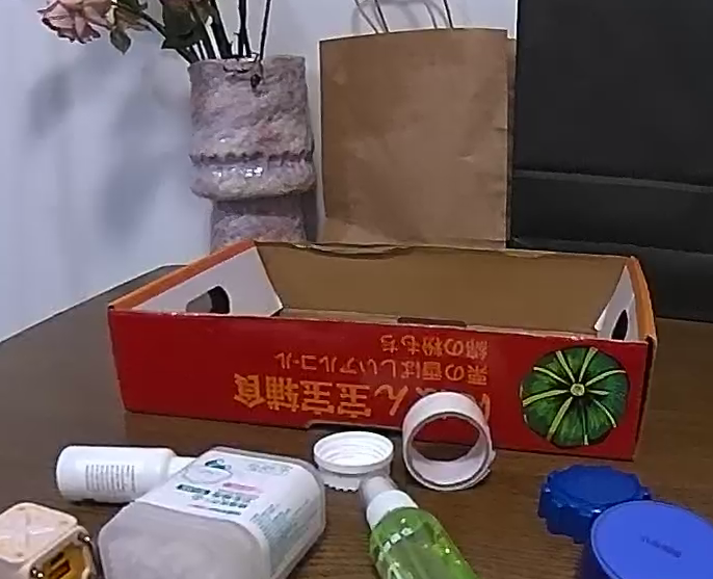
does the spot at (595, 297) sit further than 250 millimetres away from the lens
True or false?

true

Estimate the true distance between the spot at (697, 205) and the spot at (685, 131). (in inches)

Just about 2.7 inches.

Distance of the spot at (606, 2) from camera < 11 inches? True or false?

false

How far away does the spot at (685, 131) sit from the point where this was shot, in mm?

Its depth is about 653 millimetres.

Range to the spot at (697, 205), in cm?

I'd say 66.1 centimetres.

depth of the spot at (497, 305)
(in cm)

I'd estimate 64.3 centimetres.

